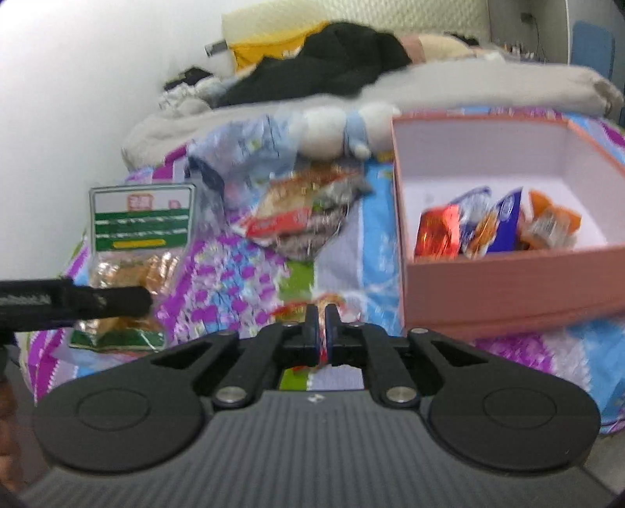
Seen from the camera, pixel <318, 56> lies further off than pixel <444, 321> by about 600 mm.
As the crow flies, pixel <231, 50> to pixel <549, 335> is 2027 mm.
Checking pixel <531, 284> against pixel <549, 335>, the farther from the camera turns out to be pixel <549, 335>.
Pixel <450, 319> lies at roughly 228 mm from the camera.
